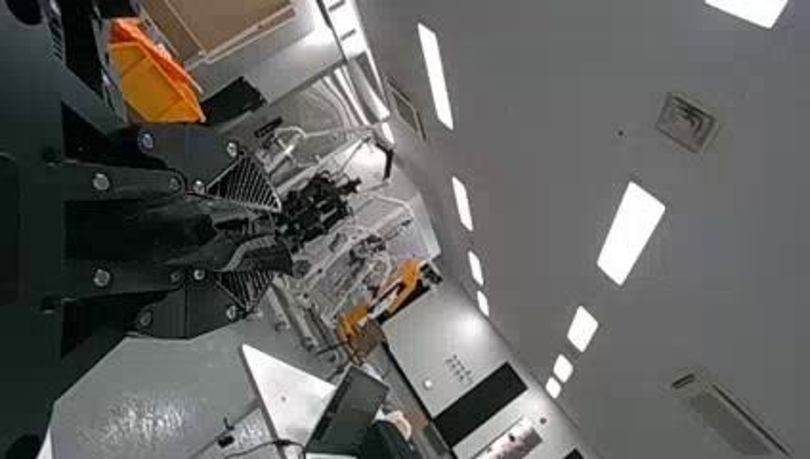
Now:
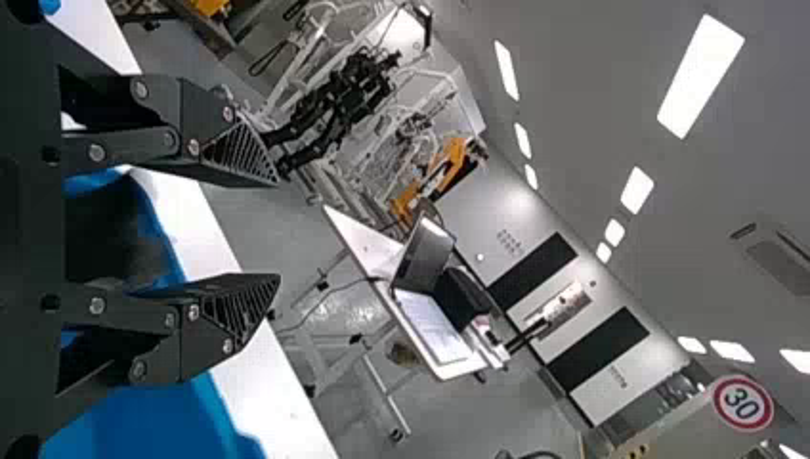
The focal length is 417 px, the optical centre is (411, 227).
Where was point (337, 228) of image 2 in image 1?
[251, 373]
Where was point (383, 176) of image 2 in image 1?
[332, 293]
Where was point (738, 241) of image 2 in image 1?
[679, 391]
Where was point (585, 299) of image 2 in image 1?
[535, 438]
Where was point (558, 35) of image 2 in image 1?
[508, 179]
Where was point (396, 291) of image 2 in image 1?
[309, 456]
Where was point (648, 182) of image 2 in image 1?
[593, 322]
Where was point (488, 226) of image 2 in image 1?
[437, 351]
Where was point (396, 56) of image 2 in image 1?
[356, 183]
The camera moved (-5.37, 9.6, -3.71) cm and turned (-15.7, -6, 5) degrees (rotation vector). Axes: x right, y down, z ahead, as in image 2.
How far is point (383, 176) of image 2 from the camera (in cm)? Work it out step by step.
In image 1: (332, 293)
Lens distortion: small
Without the rotation = (332, 293) rotated by (15.7, 6, -5) degrees = (378, 183)
Shift in y = 183 - 176 = 7 px, too small to triangulate
Depth ~ 573.3 cm
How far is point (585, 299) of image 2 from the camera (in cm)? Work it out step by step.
In image 1: (535, 438)
Lens distortion: small
Without the rotation = (535, 438) rotated by (15.7, 6, -5) degrees = (583, 302)
Shift in y = 302 - 299 = 3 px, too small to triangulate
Depth ~ 825.4 cm
